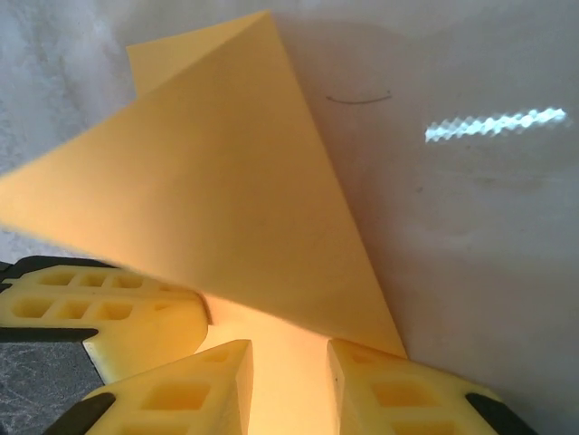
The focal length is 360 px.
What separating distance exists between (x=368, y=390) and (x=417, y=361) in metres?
0.014

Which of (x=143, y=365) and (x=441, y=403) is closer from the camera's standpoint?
(x=441, y=403)

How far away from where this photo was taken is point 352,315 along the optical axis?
7.9 centimetres

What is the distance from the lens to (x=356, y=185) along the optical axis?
0.224ft

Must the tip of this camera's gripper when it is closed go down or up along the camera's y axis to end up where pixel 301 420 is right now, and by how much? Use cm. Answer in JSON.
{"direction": "down", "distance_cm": 2.5}

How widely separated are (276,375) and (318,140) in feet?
0.242

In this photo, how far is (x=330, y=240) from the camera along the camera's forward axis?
76 millimetres

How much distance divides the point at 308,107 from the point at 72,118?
0.127 meters

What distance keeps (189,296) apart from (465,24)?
0.358 ft

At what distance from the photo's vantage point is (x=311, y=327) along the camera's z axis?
8.9cm

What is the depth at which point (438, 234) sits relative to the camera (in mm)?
61

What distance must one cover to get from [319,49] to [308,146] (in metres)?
0.018

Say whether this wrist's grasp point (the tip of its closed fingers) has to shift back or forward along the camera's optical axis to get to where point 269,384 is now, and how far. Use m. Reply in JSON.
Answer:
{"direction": "forward", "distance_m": 0.019}

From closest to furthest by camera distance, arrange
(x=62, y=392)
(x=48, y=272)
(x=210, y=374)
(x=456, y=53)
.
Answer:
(x=456, y=53) < (x=210, y=374) < (x=62, y=392) < (x=48, y=272)

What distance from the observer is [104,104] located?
12.7cm

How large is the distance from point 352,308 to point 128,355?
6.7cm

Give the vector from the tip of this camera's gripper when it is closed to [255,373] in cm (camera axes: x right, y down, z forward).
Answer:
(-1.2, 1.4, 2.3)

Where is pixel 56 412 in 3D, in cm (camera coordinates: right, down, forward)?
(-6.1, 5.0, 9.2)

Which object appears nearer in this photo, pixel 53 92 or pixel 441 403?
pixel 441 403

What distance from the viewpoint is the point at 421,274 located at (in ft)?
0.214

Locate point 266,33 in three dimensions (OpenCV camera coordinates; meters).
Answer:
(-0.005, -0.038, 0.071)

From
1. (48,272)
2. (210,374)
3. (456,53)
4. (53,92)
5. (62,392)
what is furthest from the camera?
(53,92)

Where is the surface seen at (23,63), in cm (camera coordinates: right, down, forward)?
(-12.8, -7.6, 16.9)

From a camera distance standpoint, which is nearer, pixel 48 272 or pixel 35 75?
pixel 48 272

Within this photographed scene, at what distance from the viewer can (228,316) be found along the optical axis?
116mm

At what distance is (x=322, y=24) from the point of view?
2.46 inches

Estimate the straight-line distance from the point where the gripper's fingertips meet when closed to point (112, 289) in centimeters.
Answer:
6.8
